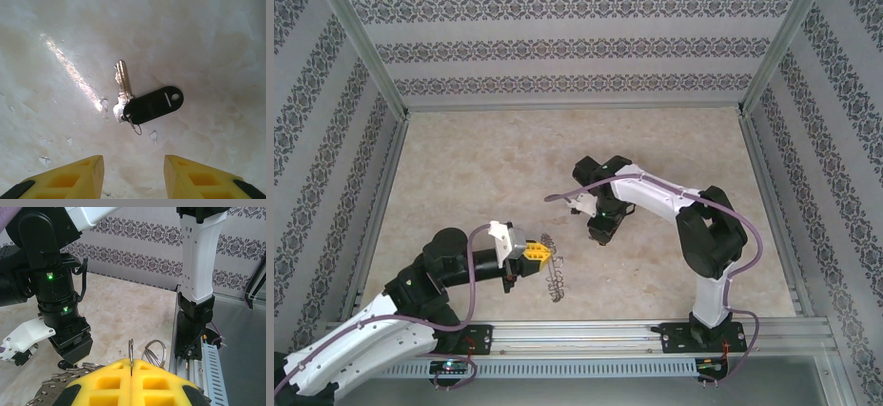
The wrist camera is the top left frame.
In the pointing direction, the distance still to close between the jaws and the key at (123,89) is 4.8 centimetres.
